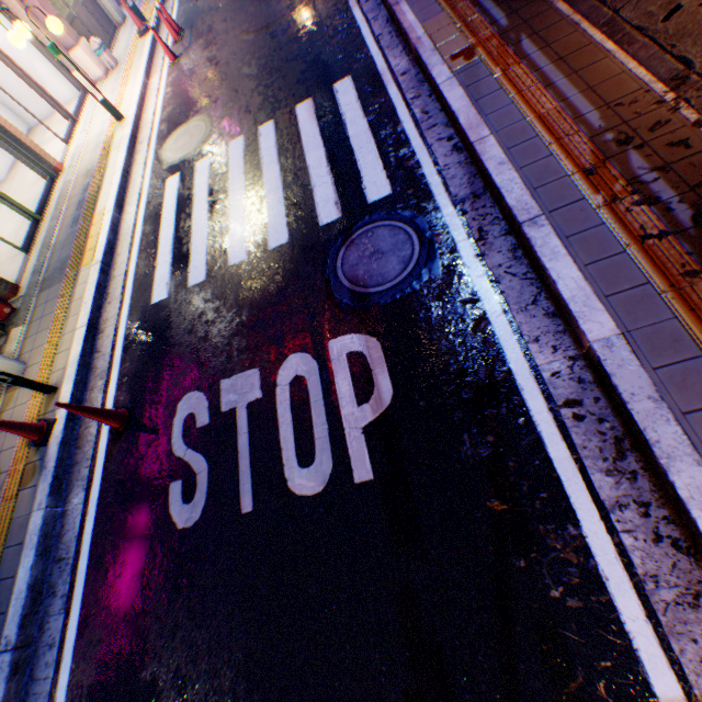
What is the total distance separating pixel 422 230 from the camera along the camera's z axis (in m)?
4.15

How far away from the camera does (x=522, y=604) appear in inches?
97.6

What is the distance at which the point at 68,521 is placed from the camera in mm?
4379

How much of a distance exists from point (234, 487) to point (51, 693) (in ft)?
8.88

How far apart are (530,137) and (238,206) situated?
4280mm

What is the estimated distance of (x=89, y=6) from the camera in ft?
37.9

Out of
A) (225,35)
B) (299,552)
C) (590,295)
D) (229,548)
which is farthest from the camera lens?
(225,35)

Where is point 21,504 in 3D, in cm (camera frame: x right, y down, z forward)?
(-426, 198, 454)

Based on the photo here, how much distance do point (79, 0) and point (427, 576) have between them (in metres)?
18.0

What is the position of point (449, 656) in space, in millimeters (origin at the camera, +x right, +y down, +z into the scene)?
(704, 2189, 2516)

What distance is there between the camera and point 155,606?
351 cm

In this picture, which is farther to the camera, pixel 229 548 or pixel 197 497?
pixel 197 497

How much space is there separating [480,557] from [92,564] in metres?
4.24

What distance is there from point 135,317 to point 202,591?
4148 millimetres

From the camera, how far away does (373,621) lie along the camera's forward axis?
2.77 m

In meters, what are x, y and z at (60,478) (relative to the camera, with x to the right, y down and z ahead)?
(-3.80, 1.67, 4.60)

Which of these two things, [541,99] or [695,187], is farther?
[541,99]

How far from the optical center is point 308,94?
6.38 meters

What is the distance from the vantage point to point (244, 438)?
3920 millimetres

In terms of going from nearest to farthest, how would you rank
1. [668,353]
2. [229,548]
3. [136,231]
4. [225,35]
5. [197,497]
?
[668,353], [229,548], [197,497], [136,231], [225,35]

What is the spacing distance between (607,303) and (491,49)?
13.2 ft

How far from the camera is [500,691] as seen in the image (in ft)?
7.70

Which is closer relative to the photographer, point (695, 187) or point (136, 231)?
point (695, 187)
